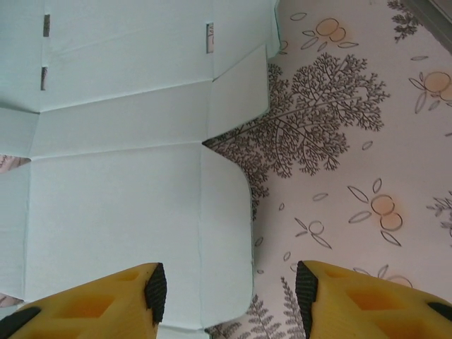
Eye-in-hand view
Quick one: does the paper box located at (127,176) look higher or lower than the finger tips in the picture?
higher
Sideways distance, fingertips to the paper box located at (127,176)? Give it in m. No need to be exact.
0.07 m to the left
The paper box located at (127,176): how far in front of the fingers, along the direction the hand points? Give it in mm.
90 mm
